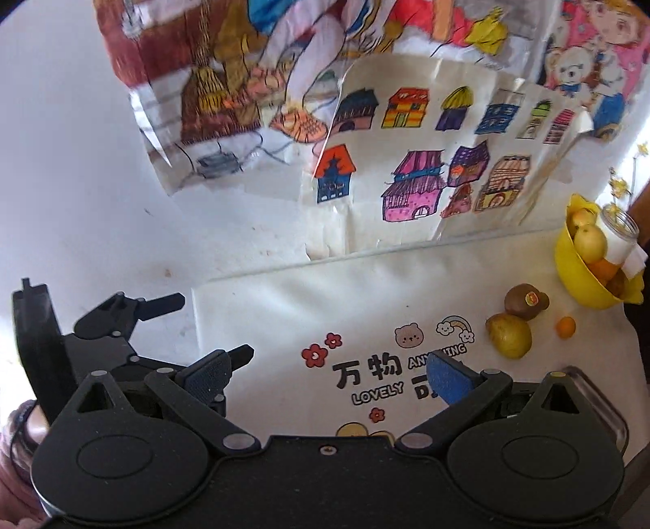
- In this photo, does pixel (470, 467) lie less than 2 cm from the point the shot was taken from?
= no
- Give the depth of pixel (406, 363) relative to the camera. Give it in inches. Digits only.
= 14.3
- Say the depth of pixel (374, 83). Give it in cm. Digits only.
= 20.5
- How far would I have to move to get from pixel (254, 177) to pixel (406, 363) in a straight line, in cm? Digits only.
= 28.0
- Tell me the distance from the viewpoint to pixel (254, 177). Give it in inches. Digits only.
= 11.3
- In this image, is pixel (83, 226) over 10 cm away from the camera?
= yes
